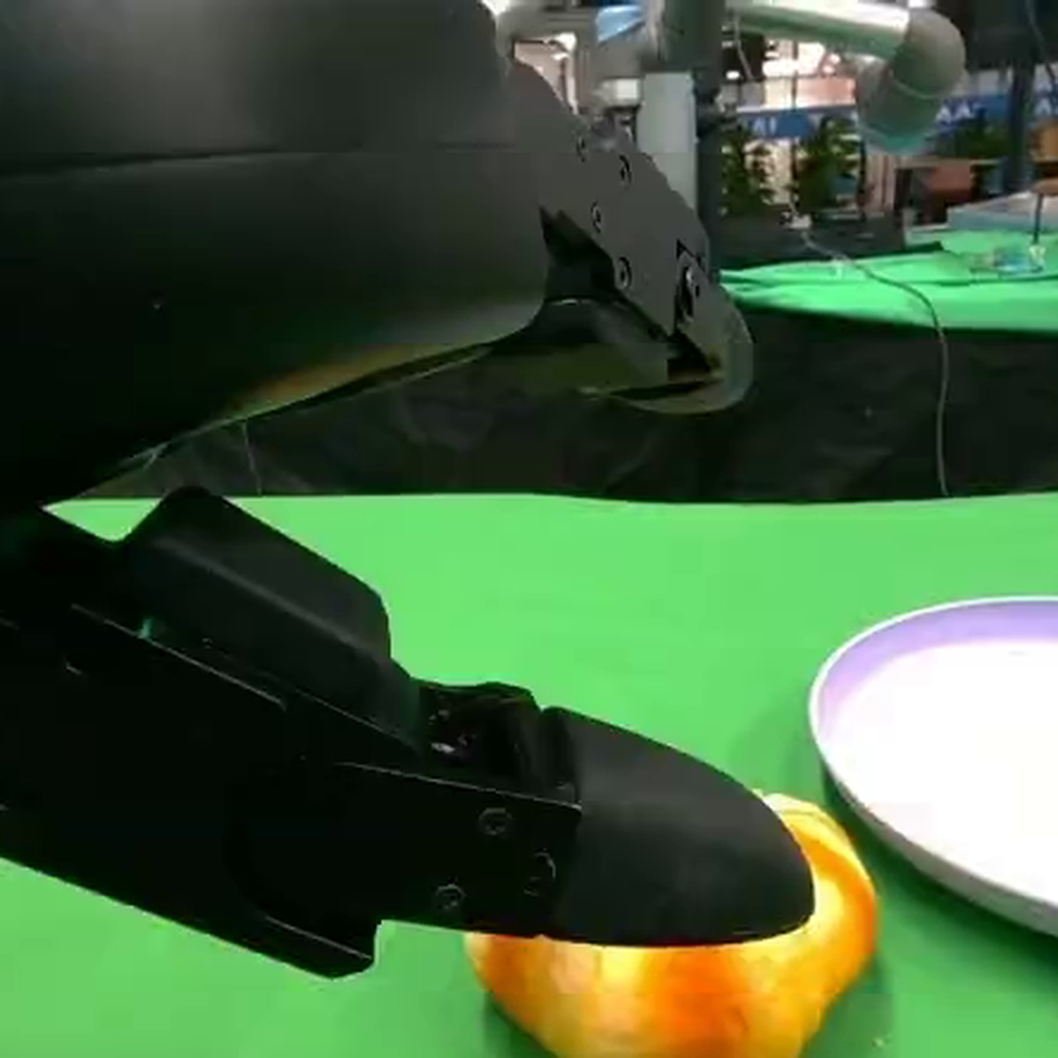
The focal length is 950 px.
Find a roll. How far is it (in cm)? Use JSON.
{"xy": [682, 990], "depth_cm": 20.5}
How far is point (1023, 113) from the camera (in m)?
2.176
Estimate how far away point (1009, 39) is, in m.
2.119
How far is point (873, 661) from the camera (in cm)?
36.7
